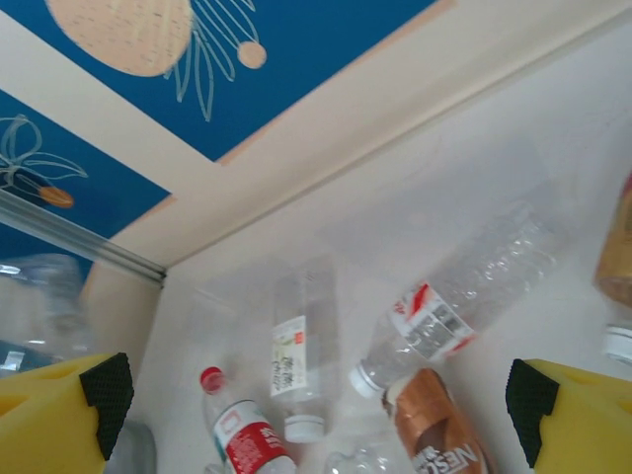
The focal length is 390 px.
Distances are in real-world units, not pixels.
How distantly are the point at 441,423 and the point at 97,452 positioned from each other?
0.265m

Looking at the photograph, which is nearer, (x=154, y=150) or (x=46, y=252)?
(x=154, y=150)

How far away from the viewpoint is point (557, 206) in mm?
361

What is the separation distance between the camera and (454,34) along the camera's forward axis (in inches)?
17.84

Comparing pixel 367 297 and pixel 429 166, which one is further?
pixel 429 166

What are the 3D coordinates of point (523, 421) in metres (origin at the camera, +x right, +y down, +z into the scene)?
(0.048, 0.042, 0.088)

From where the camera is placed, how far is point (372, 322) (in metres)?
0.439

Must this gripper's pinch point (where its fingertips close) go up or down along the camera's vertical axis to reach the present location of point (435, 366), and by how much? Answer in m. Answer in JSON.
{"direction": "down", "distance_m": 0.079}

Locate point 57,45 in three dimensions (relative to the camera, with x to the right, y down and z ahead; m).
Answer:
(-0.323, -0.241, 0.485)

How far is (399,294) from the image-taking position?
0.432 m

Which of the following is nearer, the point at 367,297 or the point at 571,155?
the point at 571,155

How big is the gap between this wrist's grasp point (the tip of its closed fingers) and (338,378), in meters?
0.363

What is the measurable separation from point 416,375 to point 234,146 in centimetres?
44.3

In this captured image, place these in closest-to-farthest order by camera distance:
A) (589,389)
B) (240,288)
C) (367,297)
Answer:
1. (589,389)
2. (367,297)
3. (240,288)

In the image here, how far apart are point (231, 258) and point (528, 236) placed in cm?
50.9

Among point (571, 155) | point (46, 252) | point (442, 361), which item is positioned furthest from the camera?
point (46, 252)

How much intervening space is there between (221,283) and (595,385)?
66.3cm

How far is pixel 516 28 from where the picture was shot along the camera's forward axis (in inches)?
17.47

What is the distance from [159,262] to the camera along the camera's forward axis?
0.907 meters

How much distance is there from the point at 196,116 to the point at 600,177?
19.65 inches

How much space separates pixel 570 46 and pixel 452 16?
14.0 cm

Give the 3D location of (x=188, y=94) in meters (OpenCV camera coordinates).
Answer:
(-0.174, -0.198, 0.535)

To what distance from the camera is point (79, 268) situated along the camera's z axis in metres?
0.812

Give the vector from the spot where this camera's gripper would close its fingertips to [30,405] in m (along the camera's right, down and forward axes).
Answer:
(-0.050, -0.004, -0.027)

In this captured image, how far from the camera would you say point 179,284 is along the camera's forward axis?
80.9 cm

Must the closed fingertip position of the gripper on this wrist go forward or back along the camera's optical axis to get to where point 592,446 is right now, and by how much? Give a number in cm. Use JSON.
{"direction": "back", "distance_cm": 2.6}

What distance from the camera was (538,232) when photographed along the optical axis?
0.335m
